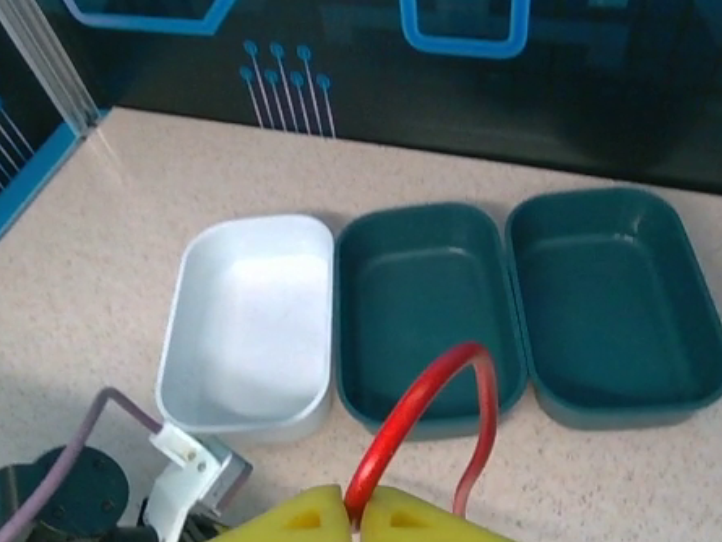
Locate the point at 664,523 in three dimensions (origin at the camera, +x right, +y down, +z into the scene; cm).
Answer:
(24.5, 20.4, 50.9)

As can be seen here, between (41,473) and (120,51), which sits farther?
(120,51)

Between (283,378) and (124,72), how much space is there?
0.540m

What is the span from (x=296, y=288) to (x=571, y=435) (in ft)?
1.050

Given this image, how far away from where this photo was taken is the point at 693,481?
52.6 cm

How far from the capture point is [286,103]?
83.4cm

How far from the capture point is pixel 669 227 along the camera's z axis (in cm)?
62.1

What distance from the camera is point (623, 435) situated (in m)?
0.557

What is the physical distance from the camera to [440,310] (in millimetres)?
657

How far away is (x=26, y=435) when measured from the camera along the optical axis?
63.9 cm

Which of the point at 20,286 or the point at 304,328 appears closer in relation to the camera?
the point at 304,328

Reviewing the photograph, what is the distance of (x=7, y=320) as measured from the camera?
0.739m

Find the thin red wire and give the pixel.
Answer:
(419, 391)

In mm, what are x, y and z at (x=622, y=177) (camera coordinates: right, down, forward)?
(301, -107, 739)

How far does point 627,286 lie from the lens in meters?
0.645

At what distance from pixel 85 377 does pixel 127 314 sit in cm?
8.4

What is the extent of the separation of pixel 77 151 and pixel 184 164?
18.3cm

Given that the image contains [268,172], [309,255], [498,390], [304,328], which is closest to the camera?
[498,390]
